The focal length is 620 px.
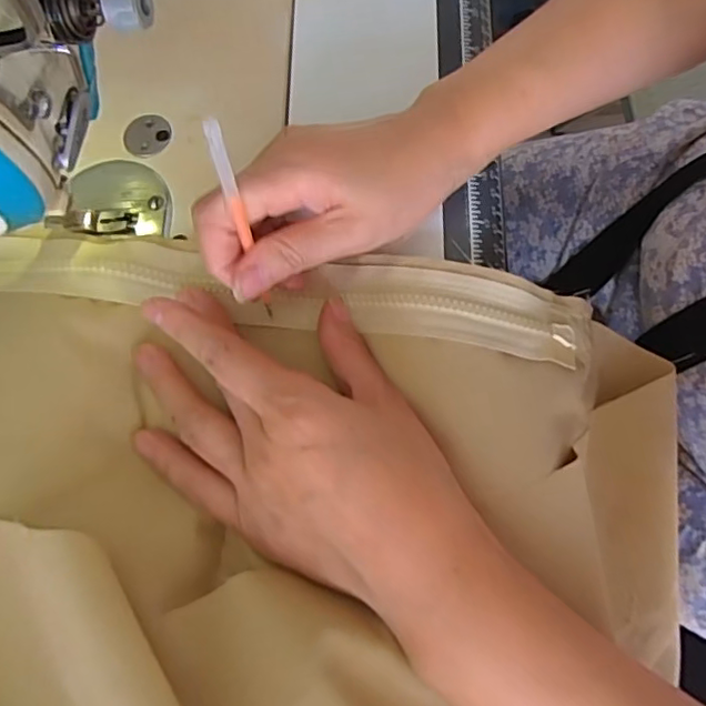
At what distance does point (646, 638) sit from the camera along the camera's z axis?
0.31 m

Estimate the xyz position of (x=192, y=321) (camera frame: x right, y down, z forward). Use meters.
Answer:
(-0.065, -0.016, 0.271)

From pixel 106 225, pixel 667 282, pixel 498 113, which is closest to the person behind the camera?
pixel 498 113

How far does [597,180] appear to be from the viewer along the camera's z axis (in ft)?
1.44

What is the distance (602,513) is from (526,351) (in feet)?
0.31

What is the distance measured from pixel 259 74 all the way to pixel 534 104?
0.16m

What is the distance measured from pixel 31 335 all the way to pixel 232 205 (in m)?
0.11

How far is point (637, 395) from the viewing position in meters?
0.33

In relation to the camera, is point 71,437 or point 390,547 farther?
point 71,437

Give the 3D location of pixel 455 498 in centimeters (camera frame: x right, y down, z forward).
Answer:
(3.9, 5.0, 24.2)

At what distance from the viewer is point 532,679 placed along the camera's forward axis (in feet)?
0.71

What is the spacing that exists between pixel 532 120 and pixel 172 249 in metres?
0.19

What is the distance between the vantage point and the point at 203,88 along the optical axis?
1.096 feet

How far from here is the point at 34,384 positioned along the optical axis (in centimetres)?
27.8

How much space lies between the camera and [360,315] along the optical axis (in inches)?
11.63

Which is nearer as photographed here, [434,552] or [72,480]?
[434,552]

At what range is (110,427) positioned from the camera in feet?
0.93

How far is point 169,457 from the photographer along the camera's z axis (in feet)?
0.93

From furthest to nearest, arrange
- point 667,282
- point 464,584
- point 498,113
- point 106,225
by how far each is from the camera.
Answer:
point 667,282 → point 106,225 → point 498,113 → point 464,584

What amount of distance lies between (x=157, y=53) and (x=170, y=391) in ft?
0.63

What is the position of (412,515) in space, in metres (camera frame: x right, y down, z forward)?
(0.022, 0.053, 0.234)

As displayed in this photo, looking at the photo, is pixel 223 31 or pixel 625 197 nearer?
pixel 223 31

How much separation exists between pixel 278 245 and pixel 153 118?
0.13 metres
